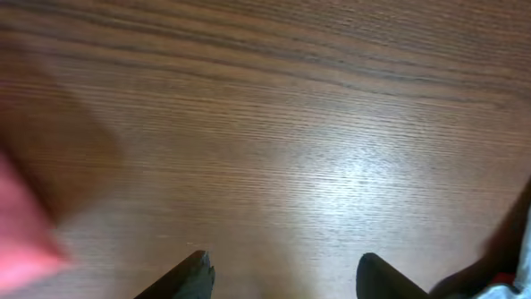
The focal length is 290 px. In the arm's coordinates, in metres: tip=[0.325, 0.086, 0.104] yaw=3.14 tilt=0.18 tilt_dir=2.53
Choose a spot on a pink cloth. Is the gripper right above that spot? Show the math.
Pink cloth: pixel (38, 250)
Where the gripper would land: (258, 126)
Gap right in the image: about -0.171 m
Gap up in the image: about -0.092 m
Image right, in the arm's axes = (cos(yaw), sin(yaw)) = (cos(3.14), sin(3.14)) = (-1.000, 0.002)
Image up, in the arm's axes = (-sin(yaw), cos(yaw)) = (-0.002, -1.000)
Move = gap right * image right + gap up * image up = -0.171 * (-1.000, 0.002) + (-0.092) * (-0.002, -1.000) = (0.171, 0.092) m
New position = tip + move = (0.325, 0.086) + (0.171, 0.092) = (0.496, 0.178) m
Distance to move = sqrt(0.171^2 + 0.092^2) = 0.194 m
Lined up (within 0.02 m)? 0.194 >= 0.02, so no
